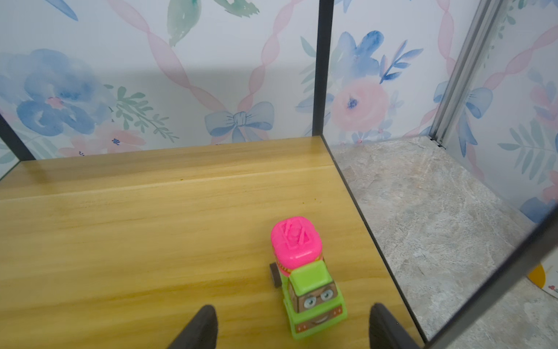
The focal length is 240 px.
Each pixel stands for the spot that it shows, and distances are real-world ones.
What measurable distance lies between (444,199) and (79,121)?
67.5 centimetres

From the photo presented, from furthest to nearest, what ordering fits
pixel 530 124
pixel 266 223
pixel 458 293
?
pixel 530 124
pixel 458 293
pixel 266 223

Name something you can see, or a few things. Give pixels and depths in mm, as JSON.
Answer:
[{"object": "pink-green car", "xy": [306, 278], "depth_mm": 117}]

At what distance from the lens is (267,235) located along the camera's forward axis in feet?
0.57

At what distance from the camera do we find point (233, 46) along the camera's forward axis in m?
0.44

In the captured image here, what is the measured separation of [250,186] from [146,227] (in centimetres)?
8.0

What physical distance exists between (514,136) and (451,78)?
183 millimetres

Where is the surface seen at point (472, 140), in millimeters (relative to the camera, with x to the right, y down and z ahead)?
(462, -76, 555)

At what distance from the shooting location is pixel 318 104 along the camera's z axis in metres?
0.25

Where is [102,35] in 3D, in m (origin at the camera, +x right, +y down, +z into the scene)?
(-0.271, -0.200, 0.398)

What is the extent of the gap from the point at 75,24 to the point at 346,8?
0.43 m

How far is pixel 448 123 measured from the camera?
60.0 cm

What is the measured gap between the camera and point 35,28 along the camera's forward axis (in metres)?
0.38

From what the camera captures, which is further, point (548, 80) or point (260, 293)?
point (548, 80)

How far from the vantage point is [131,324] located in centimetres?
13.3

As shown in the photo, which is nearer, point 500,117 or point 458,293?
point 458,293

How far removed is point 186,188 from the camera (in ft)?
0.69

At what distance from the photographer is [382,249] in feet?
1.20
